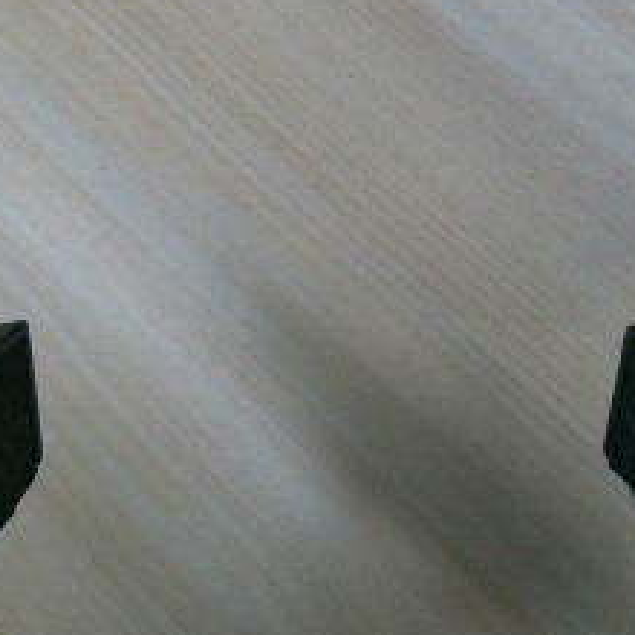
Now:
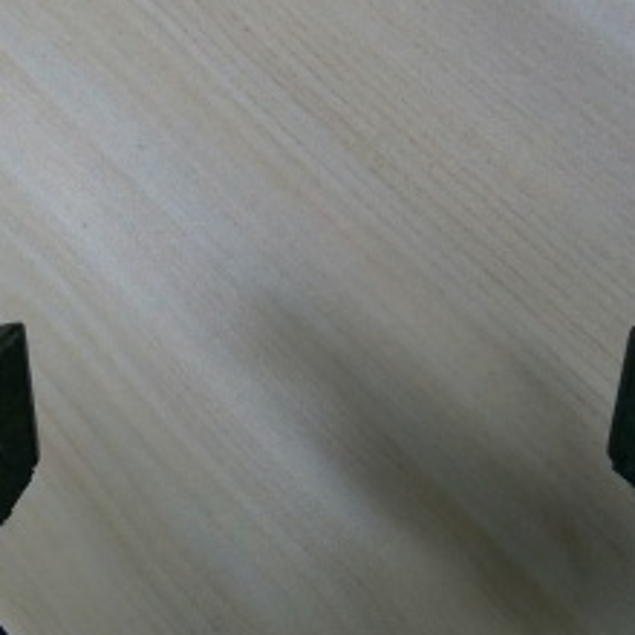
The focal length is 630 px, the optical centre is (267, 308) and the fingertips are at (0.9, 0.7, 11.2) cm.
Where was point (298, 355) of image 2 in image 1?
[251, 357]
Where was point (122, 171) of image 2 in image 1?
[86, 191]
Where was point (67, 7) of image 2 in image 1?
[34, 41]
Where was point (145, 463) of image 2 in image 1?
[108, 464]
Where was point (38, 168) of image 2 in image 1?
[6, 189]
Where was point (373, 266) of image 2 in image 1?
[317, 274]
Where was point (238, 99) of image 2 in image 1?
[192, 125]
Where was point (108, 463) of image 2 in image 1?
[72, 465]
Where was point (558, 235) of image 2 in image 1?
[479, 242]
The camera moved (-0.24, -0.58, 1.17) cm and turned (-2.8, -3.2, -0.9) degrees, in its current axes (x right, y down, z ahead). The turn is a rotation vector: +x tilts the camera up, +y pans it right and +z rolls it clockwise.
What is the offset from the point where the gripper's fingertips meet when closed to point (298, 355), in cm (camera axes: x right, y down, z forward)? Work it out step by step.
Same point in image 1: (251, 357)
Lens distortion: small
With the camera's turn undone = (251, 357) rotated by (2.8, 3.2, 0.9) degrees = (286, 326)
Disparity in y = 326 - 355 = -29 px
Pixels from centre = 326 - 308 = 18 px
Depth = (focal length * move down - pixels from centre * move ahead) / disparity = (630 * (-0.58) - 18 * 1.17) / (-29) = (-365.4 - 21.06) / (-29) = -386.46 / (-29) = 13.3 cm
Right of the camera = (x - centre x) * depth / focal length = (298 - 267) * 13.3 / 630 = 0.7 cm
Down from the camera = (y - centre y) * depth / focal length = (355 - 308) * 13.3 / 630 = 1.0 cm
Offset = (right, down, depth) - fingertips = (0.7, 1.0, 13.3) - (0.9, 0.7, 11.2) = (-0.2, 0.3, 2.1) cm
Would the fingertips close on that exact spot? no
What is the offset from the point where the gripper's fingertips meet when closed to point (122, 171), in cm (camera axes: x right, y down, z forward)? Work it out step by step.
Same point in image 1: (86, 191)
Lens distortion: small
With the camera's turn undone = (86, 191) rotated by (2.8, 3.2, 0.9) degrees = (124, 158)
Disparity in y = 158 - 171 = -13 px
Pixels from centre = 158 - 308 = -150 px
Depth = (focal length * move down - pixels from centre * move ahead) / disparity = (630 * (-0.58) - (-150) * 1.17) / (-13) = (-365.4 - (-175.5)) / (-13) = -189.9 / (-13) = 14.6 cm
Right of the camera = (x - centre x) * depth / focal length = (122 - 267) * 14.6 / 630 = -3.4 cm
Down from the camera = (y - centre y) * depth / focal length = (171 - 308) * 14.6 / 630 = -3.2 cm
Offset = (right, down, depth) - fingertips = (-3.4, -3.2, 14.6) - (0.9, 0.7, 11.2) = (-4.3, -3.9, 3.4) cm
Would the fingertips close on that exact spot? no
